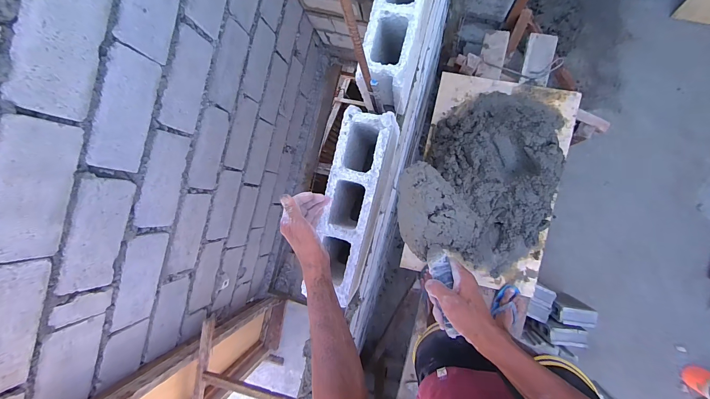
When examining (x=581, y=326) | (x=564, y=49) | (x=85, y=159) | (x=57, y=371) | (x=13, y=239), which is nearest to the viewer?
(x=13, y=239)

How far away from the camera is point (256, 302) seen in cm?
241.0

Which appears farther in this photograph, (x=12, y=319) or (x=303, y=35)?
(x=303, y=35)

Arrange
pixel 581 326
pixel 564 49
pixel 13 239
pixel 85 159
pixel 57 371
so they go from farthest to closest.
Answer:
pixel 564 49
pixel 581 326
pixel 57 371
pixel 85 159
pixel 13 239

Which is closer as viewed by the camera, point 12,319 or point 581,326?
point 12,319

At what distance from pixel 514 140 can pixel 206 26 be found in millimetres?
1301

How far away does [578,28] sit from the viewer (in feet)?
6.55

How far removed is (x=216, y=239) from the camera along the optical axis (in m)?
1.75

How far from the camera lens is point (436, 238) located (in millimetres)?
479

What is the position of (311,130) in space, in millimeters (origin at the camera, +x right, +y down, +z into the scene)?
(-363, -572, 2556)

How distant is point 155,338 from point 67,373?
398 millimetres

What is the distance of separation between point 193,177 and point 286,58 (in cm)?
100.7

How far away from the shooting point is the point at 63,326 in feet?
3.44

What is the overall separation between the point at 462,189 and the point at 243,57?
4.118ft

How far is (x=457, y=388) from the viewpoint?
0.57 meters

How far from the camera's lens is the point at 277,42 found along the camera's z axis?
1.81 meters

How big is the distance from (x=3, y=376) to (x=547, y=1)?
3197 millimetres

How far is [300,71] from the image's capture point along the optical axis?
2.16 meters

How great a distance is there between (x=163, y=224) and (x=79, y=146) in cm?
48.9

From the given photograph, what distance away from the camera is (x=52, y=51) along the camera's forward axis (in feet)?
2.63

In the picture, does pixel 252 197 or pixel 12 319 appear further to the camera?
pixel 252 197

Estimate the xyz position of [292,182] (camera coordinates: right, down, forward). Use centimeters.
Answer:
(-50.5, -13.9, 248.4)

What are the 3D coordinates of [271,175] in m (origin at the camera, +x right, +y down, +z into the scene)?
(-0.588, -0.172, 2.160)
